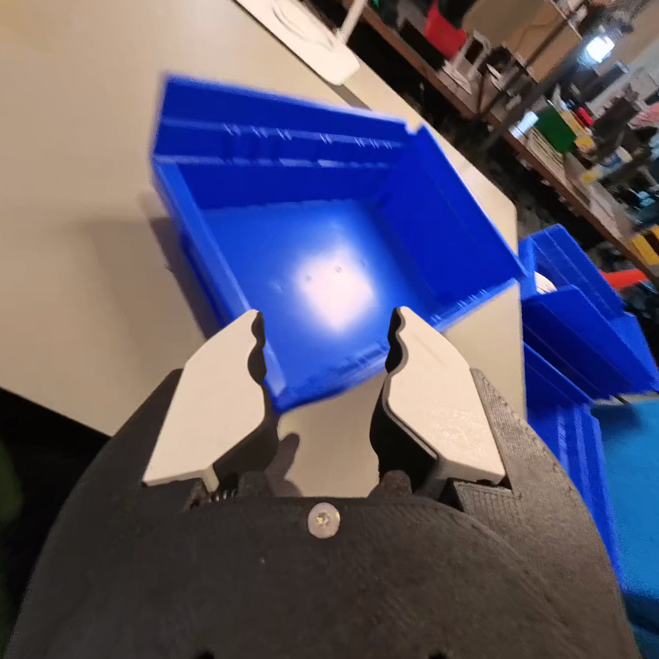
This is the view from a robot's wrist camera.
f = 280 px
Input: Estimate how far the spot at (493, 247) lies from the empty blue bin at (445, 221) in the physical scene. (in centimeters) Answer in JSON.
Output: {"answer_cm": 6.4}
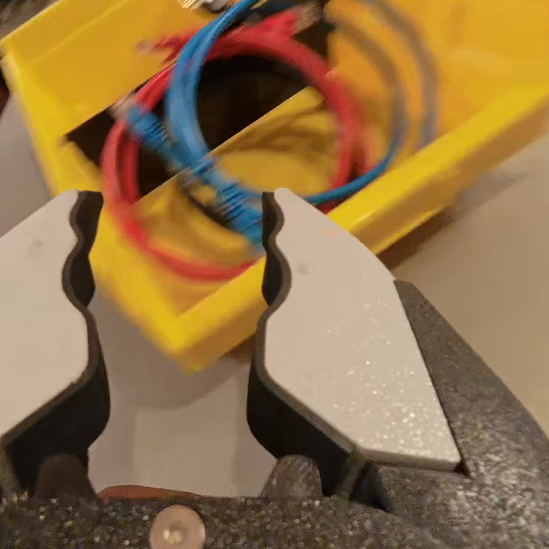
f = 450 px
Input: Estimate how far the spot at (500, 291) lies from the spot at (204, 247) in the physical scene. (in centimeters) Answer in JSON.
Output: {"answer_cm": 14.7}
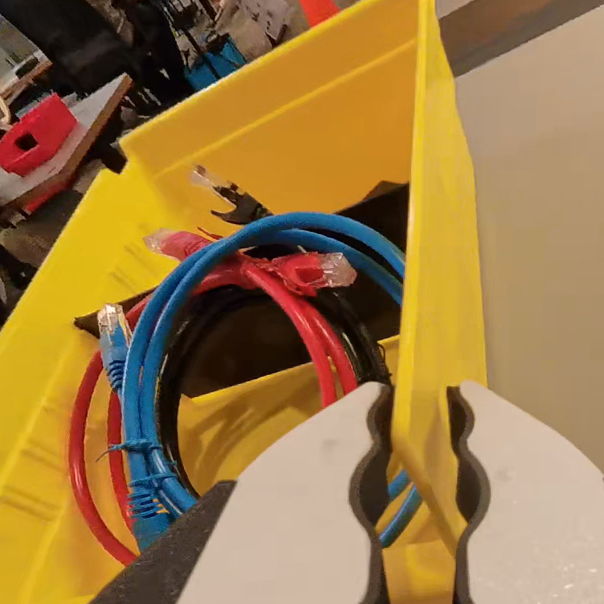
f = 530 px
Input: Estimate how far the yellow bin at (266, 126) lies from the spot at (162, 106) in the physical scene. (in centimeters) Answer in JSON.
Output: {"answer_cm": 443.3}
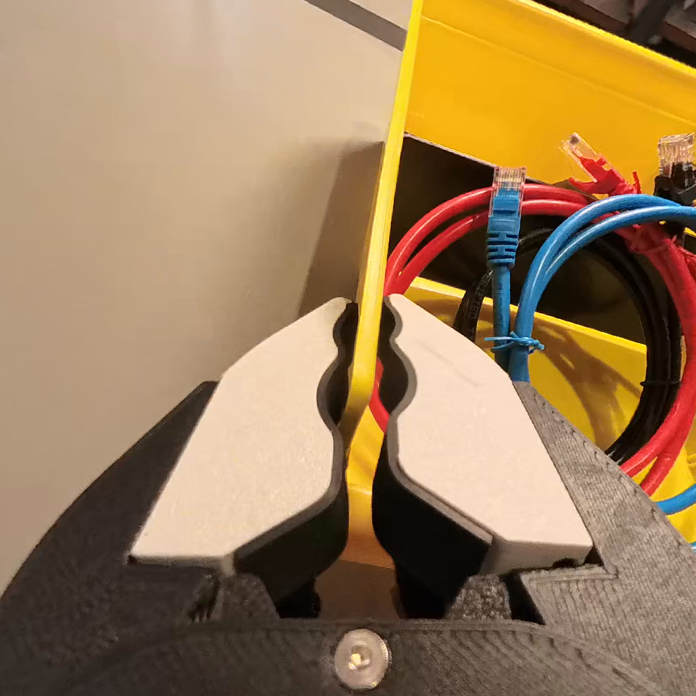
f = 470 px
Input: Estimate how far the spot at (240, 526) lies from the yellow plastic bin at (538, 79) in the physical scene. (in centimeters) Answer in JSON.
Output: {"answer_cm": 32.1}
